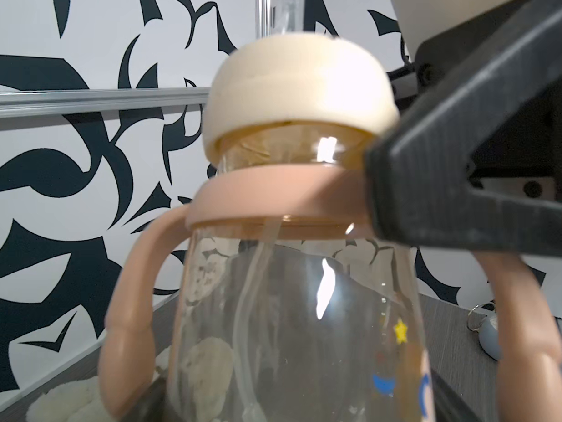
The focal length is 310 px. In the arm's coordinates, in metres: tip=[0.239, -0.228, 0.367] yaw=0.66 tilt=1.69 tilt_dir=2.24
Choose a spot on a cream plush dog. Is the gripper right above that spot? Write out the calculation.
Cream plush dog: at (60, 419)
Spot straight below the gripper: (293, 387)
Offset right in the image ~ -0.247 m
Offset up in the image ~ 0.161 m, ignoring height (the point only appears below the landing spot because of the viewpoint)
Image right, in the arm's axes = (cos(yaw), sin(yaw)) = (cos(0.66), sin(0.66)) = (0.790, 0.613)
Image up, in the arm's axes = (-sin(yaw), cos(yaw)) = (-0.613, 0.790)
Move = offset right * image right + offset up * image up = -0.247 * (0.790, 0.613) + 0.161 * (-0.613, 0.790) = (-0.294, -0.024) m
Target = tip + move = (0.239, -0.228) + (-0.294, -0.024) = (-0.055, -0.252) m
Distance to move = sqrt((-0.294)**2 + (-0.024)**2) = 0.295 m
Lined up (within 0.02 m)? 0.295 >= 0.02, so no
